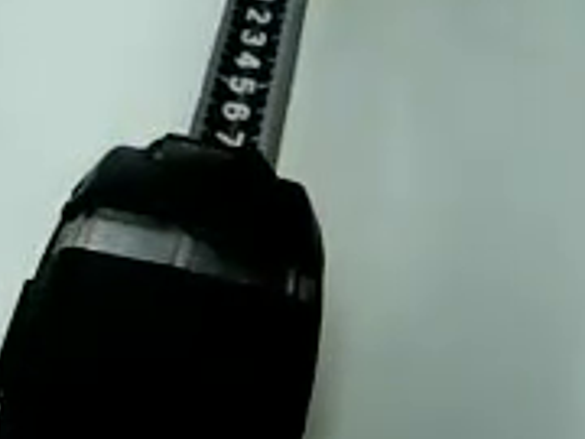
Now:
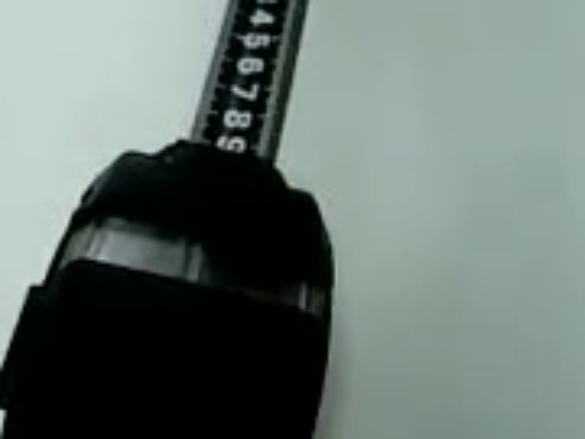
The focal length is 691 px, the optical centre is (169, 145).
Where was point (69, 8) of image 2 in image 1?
[72, 34]
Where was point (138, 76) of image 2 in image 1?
[138, 100]
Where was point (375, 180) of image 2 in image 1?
[367, 201]
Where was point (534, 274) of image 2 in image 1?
[522, 291]
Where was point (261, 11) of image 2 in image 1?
[249, 50]
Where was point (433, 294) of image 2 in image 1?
[424, 310]
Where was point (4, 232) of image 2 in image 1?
[8, 249]
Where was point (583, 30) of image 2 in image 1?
[569, 57]
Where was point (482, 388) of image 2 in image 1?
[472, 401]
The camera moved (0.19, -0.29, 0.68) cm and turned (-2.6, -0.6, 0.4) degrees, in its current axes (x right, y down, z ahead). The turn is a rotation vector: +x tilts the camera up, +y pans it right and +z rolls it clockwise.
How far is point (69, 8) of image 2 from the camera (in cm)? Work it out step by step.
Same point in image 1: (72, 34)
Lens distortion: small
Corrected for the turn = (72, 34) rotated by (2.6, 0.6, -0.4) degrees = (78, 2)
Shift in x = 78 - 69 = 9 px, too small to triangulate
Depth by eye ≈ 22.1 cm
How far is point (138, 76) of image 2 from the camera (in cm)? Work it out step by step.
Same point in image 1: (138, 100)
Lens distortion: small
Corrected for the turn = (138, 100) rotated by (2.6, 0.6, -0.4) degrees = (145, 69)
Shift in x = 145 - 138 = 7 px, too small to triangulate
Depth by eye ≈ 20.7 cm
